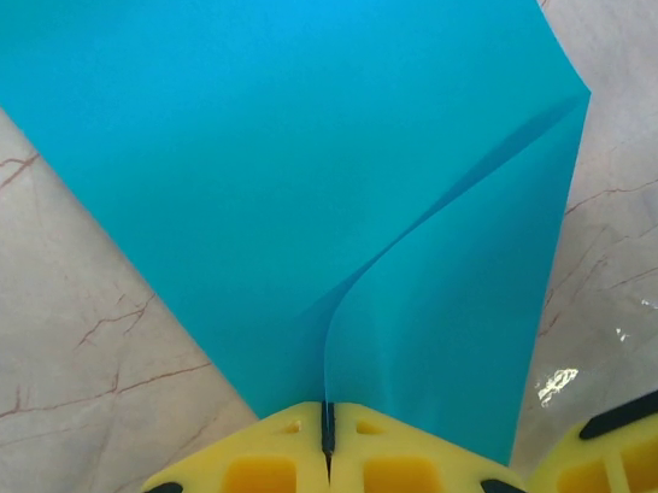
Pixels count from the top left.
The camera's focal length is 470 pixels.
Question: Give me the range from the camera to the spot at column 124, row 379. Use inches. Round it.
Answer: 3 inches

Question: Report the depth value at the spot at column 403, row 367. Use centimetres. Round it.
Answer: 10 centimetres

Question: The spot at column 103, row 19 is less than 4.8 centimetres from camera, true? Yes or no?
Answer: no

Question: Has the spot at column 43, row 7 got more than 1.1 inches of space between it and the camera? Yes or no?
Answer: yes

